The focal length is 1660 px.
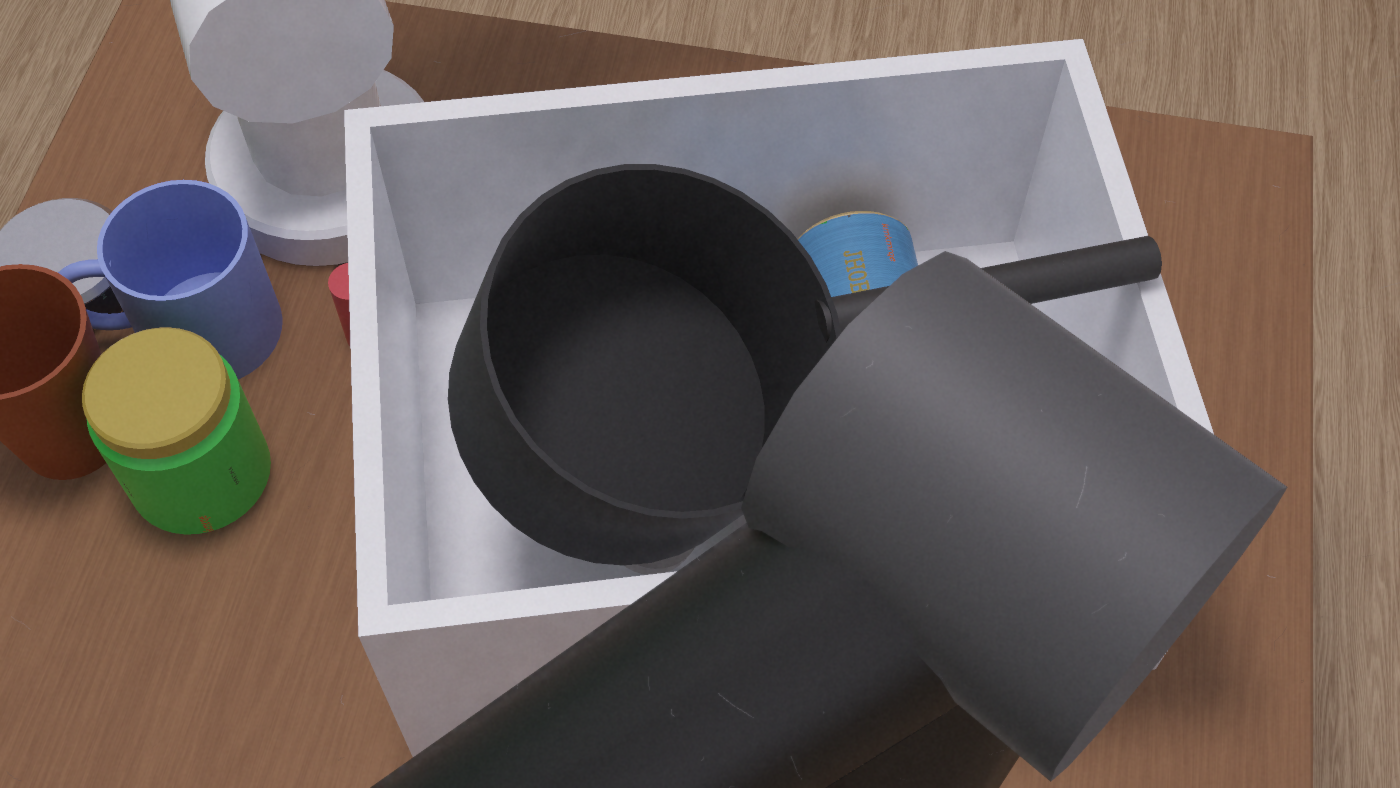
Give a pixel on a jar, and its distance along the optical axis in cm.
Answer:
(176, 430), 85.3 cm

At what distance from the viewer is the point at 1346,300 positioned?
1746 mm

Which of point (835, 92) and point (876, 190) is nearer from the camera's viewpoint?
point (835, 92)

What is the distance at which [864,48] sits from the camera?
6.312 ft

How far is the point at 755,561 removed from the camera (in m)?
0.341

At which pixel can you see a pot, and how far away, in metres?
(661,355), 0.838 metres

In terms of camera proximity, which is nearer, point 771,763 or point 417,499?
point 771,763

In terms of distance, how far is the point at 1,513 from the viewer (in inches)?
37.07

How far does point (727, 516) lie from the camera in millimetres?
733

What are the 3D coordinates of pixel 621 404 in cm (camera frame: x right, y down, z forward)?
(-3.9, 0.5, 82.2)

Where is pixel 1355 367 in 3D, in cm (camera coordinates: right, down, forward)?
(67.5, -2.7, 170.4)

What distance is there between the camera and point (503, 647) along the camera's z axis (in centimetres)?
75.4

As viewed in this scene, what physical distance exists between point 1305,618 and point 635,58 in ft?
1.820

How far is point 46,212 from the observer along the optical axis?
1.007 metres

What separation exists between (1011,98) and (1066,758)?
649 mm

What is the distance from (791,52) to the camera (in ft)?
6.300

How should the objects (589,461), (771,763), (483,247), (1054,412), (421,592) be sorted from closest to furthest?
(1054,412) → (771,763) → (589,461) → (421,592) → (483,247)

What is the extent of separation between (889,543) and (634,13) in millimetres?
1706

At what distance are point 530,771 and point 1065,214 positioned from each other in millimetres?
644
